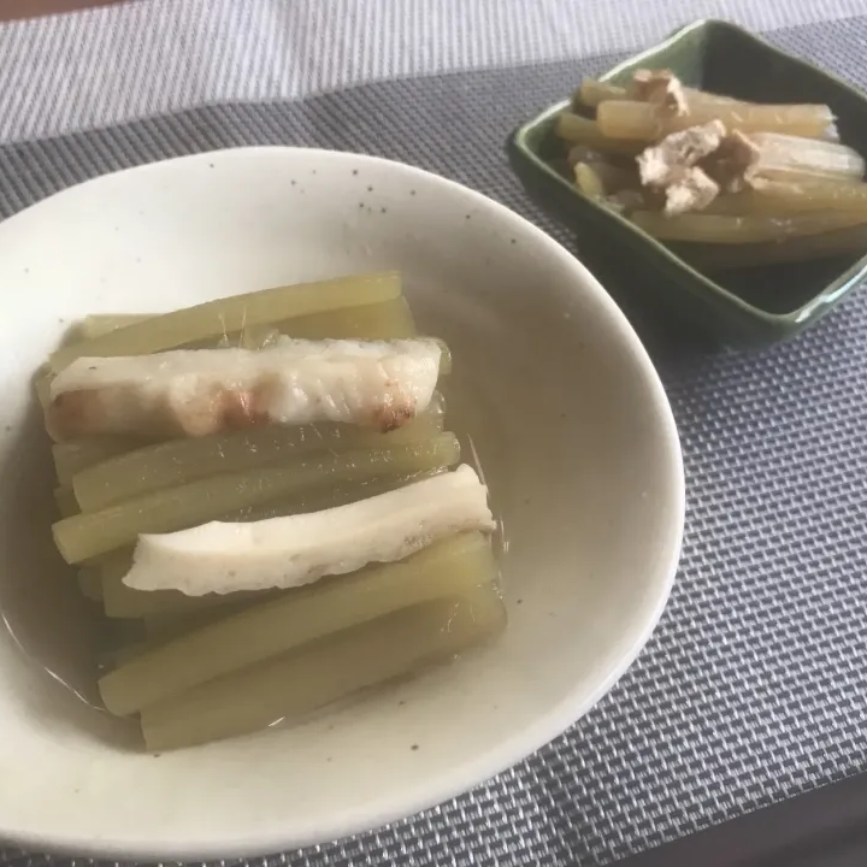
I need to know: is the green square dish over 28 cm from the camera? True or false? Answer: True.
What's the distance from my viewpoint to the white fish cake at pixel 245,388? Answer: 28.3 cm.
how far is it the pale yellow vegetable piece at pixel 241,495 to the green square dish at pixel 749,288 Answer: 15.6 cm.
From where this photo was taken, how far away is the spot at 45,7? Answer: 45.8 cm.
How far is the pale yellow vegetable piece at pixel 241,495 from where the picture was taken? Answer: 28.2 cm.
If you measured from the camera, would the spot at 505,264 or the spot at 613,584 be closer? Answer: The spot at 613,584.
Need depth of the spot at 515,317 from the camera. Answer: 31.4 cm.
